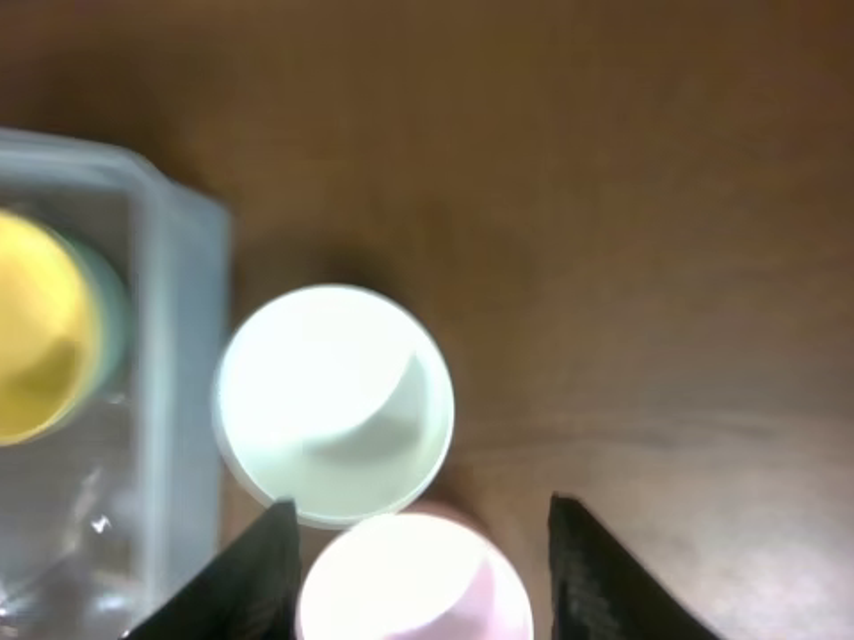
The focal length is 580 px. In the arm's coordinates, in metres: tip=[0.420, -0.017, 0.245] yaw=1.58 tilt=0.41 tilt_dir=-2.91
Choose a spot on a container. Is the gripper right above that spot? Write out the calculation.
Container: at (34, 539)
Going straight down, the gripper lands at: (452, 365)
Gap right in the image ≈ -0.276 m
Gap up in the image ≈ -0.122 m
Image right, in the arm's axes = (cos(yaw), sin(yaw)) = (cos(1.58), sin(1.58)) = (-0.009, 1.000)
Image up, in the arm's axes = (-sin(yaw), cos(yaw)) = (-1.000, -0.009)
Move = gap right · image right + gap up · image up = -0.276 · (-0.009, 1.000) + (-0.122) · (-1.000, -0.009) = (0.124, -0.275) m
Goal = tip + move = (0.420, -0.017) + (0.124, -0.275) = (0.544, -0.292) m
Distance to move = √(0.124² + (-0.275)²) = 0.302 m
Lined up (within 0.02 m)? 0.302 ≥ 0.02, so no
